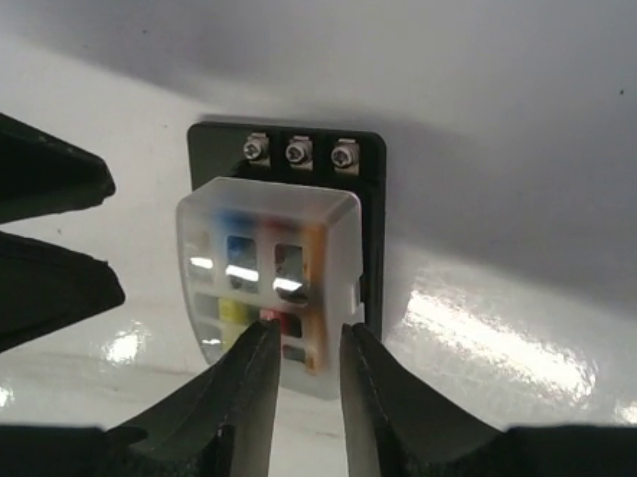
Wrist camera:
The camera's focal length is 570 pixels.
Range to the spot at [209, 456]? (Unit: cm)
6.1 centimetres.

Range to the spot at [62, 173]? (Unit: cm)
16.1 centimetres.

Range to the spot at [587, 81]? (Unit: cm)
13.6 centimetres.

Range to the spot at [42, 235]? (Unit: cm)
25.6 centimetres.

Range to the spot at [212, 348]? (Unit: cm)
17.6 centimetres.

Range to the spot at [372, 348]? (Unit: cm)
11.8 centimetres.

